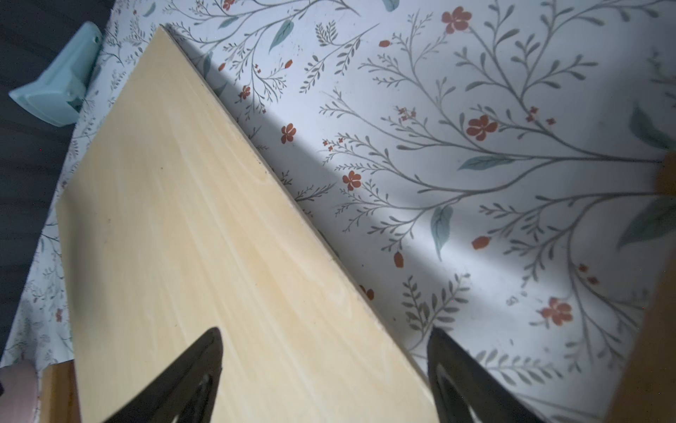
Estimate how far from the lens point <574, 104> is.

13.6 cm

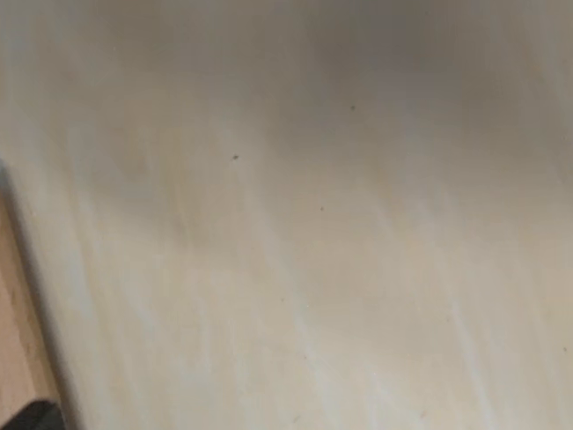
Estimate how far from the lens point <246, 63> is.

15.2 cm

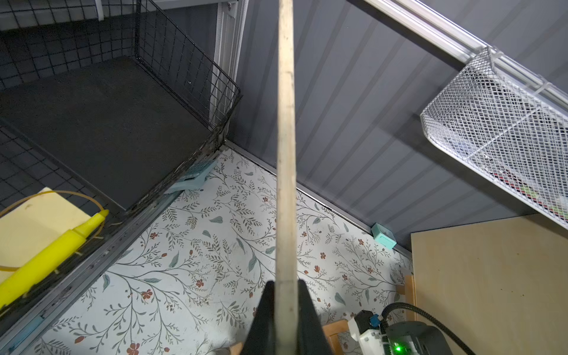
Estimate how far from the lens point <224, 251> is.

45.6 cm

